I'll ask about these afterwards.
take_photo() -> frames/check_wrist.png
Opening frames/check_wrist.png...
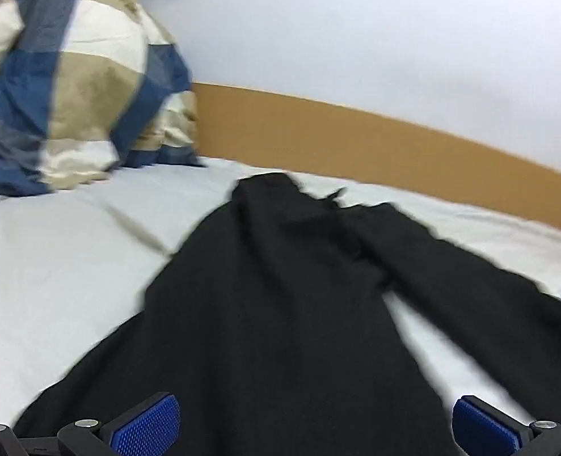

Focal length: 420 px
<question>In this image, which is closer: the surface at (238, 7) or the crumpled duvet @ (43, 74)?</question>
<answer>the crumpled duvet @ (43, 74)</answer>
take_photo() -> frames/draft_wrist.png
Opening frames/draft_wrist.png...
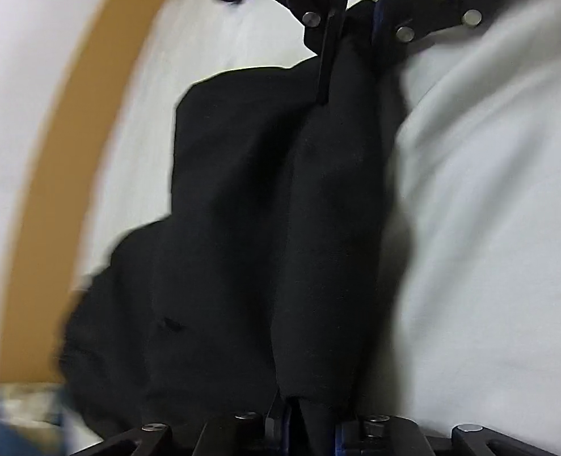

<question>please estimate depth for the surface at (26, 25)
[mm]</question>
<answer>roughly 1002 mm</answer>
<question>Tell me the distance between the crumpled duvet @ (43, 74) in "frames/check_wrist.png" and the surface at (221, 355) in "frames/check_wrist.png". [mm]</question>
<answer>roughly 678 mm</answer>
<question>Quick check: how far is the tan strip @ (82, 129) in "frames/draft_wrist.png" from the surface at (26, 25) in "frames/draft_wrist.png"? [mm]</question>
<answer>roughly 407 mm</answer>
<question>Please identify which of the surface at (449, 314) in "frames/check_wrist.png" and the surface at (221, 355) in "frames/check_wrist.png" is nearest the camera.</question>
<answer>the surface at (221, 355) in "frames/check_wrist.png"</answer>
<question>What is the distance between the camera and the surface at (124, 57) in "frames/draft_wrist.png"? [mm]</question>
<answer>roughly 1165 mm</answer>
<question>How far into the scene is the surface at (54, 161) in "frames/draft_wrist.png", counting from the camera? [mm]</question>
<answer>roughly 1078 mm</answer>
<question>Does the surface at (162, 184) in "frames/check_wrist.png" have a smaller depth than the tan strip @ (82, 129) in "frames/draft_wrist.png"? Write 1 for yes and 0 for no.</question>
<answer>1</answer>
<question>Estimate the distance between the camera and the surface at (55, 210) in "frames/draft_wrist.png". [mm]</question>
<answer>roughly 1083 mm</answer>
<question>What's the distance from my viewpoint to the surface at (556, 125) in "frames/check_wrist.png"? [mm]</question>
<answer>roughly 1146 mm</answer>
